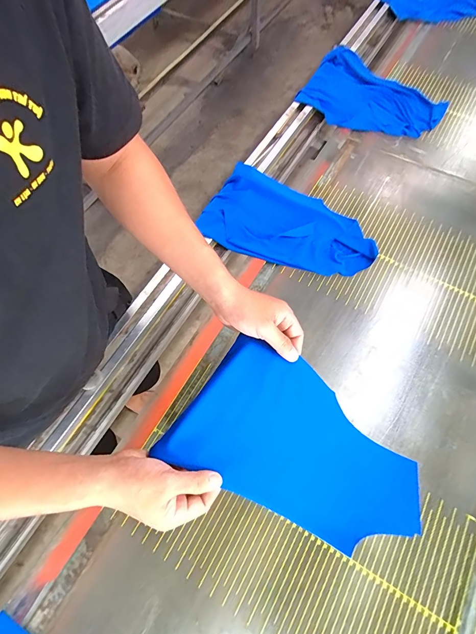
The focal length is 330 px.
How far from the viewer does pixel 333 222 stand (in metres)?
0.697

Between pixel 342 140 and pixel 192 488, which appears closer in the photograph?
pixel 192 488

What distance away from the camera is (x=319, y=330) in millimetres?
599

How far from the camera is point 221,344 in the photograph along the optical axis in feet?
2.001

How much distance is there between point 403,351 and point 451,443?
0.535 feet

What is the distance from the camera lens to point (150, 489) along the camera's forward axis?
34.3cm

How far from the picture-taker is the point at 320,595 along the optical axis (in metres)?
0.458

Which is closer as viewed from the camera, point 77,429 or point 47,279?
point 47,279

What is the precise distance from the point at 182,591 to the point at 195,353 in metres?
0.736

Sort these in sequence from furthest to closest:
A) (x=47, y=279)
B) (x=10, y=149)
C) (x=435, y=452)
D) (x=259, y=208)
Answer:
(x=259, y=208)
(x=435, y=452)
(x=47, y=279)
(x=10, y=149)

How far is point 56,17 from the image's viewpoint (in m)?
0.226

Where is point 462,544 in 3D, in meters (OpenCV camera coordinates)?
(0.330, 0.335, 0.480)

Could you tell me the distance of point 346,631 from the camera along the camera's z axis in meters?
0.443

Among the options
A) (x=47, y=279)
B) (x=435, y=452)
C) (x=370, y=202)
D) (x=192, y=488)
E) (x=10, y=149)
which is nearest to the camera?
(x=10, y=149)

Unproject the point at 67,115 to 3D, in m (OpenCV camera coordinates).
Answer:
(-0.135, -0.159, 0.259)

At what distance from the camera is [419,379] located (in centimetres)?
57.6

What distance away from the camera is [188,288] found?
638 millimetres

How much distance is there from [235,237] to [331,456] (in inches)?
17.45

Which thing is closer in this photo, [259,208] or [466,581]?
[466,581]

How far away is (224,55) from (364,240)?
2.025 metres

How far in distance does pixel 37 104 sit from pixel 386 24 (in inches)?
45.22

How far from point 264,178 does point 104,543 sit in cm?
71.4

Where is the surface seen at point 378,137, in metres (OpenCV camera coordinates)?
(0.341, -0.437, 0.794)
